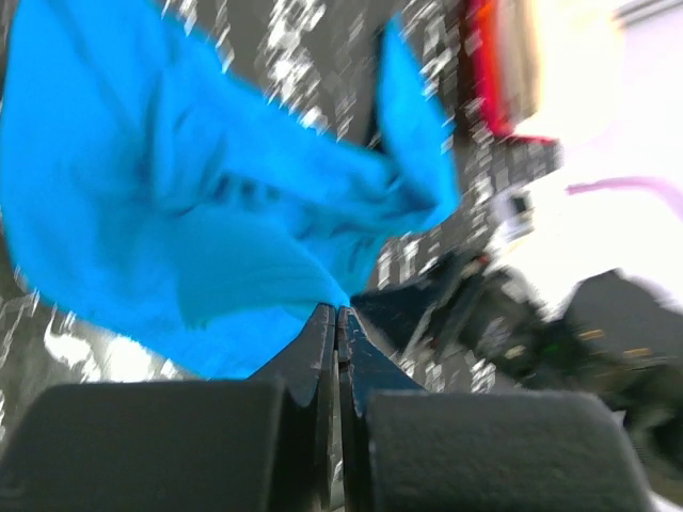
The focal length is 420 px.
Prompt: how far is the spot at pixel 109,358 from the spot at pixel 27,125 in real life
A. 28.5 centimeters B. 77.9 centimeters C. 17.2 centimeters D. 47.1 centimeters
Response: C.

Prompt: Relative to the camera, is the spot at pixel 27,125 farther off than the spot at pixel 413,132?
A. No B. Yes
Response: A.

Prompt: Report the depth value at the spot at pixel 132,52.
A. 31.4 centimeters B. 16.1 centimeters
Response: A.

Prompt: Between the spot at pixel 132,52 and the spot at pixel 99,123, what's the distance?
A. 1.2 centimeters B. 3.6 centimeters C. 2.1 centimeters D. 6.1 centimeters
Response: D.

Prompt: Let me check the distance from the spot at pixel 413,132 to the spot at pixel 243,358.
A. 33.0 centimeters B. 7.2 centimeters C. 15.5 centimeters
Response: A.

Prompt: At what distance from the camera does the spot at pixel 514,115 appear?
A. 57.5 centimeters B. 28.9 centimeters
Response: A.

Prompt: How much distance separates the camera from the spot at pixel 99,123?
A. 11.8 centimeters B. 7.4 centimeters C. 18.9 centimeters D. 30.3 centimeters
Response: D.

